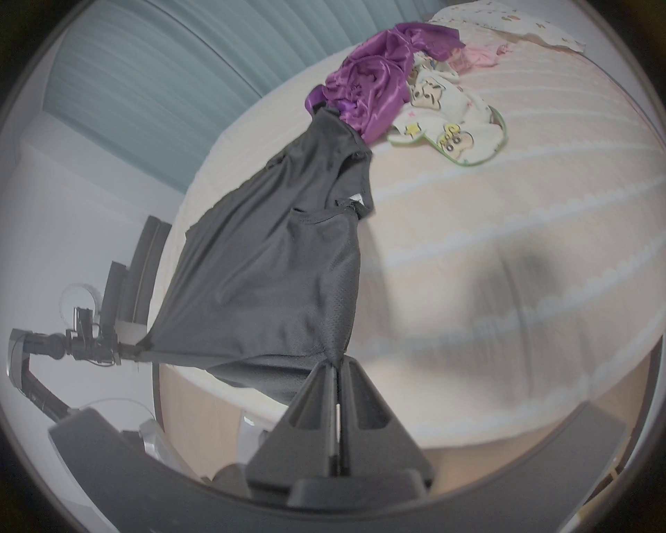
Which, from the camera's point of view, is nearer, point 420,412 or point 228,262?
point 420,412

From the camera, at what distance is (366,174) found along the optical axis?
8.00 inches

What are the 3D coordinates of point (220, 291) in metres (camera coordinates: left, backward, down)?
(0.173, -0.250, 0.037)

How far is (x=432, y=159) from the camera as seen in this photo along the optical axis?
0.168 m

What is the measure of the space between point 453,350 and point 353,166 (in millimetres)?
223

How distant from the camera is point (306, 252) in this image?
19.2 cm

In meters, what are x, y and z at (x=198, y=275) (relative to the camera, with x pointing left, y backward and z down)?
(0.269, -0.312, 0.016)

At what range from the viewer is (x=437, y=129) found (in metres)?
0.149

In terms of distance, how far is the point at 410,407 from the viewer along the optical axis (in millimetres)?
114

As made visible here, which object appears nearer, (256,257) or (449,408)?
(449,408)

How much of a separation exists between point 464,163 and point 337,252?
16.6cm

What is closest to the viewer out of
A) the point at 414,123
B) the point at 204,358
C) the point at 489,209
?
the point at 489,209

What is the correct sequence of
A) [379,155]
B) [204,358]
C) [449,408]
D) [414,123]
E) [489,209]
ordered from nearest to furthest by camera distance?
[449,408], [489,209], [414,123], [379,155], [204,358]

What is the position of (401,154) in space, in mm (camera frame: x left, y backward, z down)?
(-84, -189, -136)

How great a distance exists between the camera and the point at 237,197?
0.312m

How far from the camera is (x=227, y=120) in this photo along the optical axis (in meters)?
1.159

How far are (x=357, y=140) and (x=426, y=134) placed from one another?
0.282 feet

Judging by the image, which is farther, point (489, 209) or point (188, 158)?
point (188, 158)

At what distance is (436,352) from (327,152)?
0.261m

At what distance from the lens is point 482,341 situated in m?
0.105

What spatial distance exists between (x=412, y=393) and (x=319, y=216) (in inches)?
7.47

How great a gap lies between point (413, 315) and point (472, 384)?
2.88 inches

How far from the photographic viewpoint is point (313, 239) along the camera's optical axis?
0.192 meters
